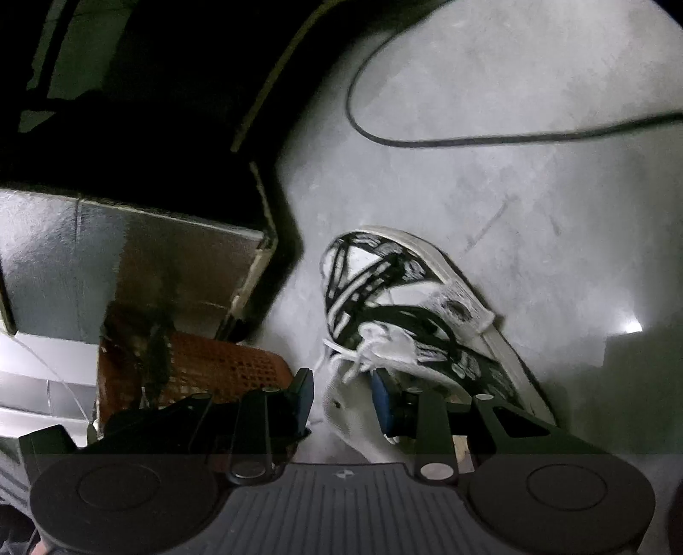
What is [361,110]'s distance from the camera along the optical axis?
39.8cm

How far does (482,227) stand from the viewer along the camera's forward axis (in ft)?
0.793

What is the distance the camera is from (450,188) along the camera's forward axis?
0.890ft

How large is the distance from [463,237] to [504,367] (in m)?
0.124

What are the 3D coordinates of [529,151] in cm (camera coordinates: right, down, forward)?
(15.6, -12.5, 20.6)

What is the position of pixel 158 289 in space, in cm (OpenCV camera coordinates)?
(-27.1, -1.9, 41.3)

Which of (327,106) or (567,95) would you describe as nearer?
(567,95)

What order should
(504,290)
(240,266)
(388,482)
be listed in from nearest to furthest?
(388,482) < (504,290) < (240,266)

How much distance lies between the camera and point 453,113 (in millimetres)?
271

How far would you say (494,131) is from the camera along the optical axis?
233mm

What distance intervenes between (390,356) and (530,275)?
0.430ft

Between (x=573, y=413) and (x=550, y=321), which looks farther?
(x=550, y=321)

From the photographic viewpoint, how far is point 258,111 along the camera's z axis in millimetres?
478

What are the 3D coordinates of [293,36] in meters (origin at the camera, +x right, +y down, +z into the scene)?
(-0.079, -0.440, 0.382)

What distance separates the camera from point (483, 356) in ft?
0.573

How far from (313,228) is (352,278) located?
0.691 ft

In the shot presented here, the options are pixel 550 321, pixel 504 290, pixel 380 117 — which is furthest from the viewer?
pixel 380 117

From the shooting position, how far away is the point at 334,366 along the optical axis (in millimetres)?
214

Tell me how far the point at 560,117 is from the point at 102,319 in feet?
2.084

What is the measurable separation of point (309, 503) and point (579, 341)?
206mm

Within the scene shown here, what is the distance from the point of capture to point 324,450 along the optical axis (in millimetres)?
372

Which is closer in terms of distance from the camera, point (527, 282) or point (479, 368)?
point (479, 368)

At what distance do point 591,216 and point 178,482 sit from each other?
25.8cm
